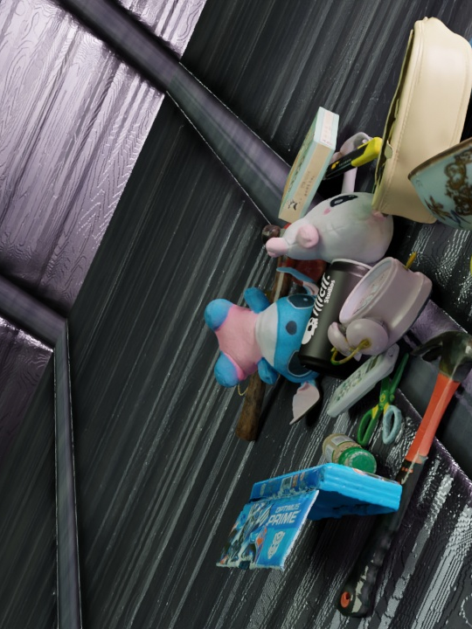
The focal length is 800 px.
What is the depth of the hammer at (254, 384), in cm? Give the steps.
Edges: (279, 226), (250, 442)
Real span across the line of sight ≈ 33.0 cm
Span in the image = sqrt((279 - 250)^2 + (442 - 226)^2) = 218 px
Distance = focal length * real span / span in the image = 800 * 33.0 / 218 = 121.1 cm
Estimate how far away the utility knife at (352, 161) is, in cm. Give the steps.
Edges: (323, 179), (381, 143)
Real span across the line of sight ≈ 10.4 cm
Span in the image = sqrt((381 - 323)^2 + (179 - 143)^2) = 68 px
Distance = focal length * real span / span in the image = 800 * 10.4 / 68 = 122.4 cm
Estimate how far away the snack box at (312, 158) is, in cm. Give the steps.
Edges: (335, 113), (284, 221)
Real span across the line of sight ≈ 19.8 cm
Span in the image = sqrt((335 - 284)^2 + (221 - 113)^2) = 119 px
Distance = focal length * real span / span in the image = 800 * 19.8 / 119 = 133.1 cm
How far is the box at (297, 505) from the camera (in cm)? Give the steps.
Edges: (216, 565), (388, 479)
Real span across the line of sight ≈ 21.1 cm
Span in the image = sqrt((388 - 216)^2 + (565 - 479)^2) = 192 px
Distance = focal length * real span / span in the image = 800 * 21.1 / 192 = 87.9 cm
